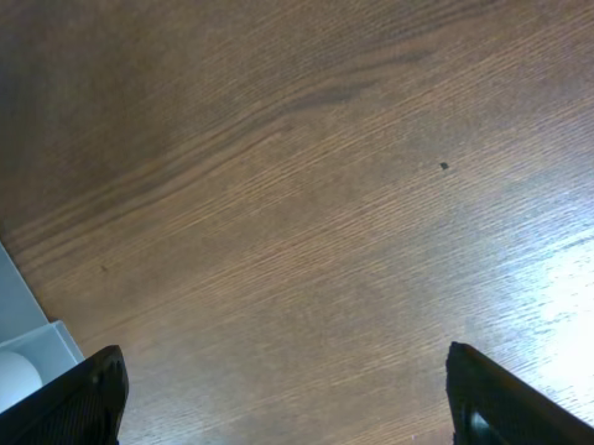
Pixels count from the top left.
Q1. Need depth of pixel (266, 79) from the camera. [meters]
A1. The camera is 0.272 metres from pixel (266, 79).

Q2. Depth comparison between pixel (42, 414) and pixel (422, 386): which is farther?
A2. Pixel (422, 386) lies farther out.

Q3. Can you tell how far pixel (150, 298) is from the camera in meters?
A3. Close to 0.304 metres.

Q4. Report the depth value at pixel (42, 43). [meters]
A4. The camera is 0.285 metres from pixel (42, 43).

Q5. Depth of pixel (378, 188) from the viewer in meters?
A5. Close to 0.275 metres.

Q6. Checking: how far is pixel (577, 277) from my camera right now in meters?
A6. Somewhere near 0.269 metres.

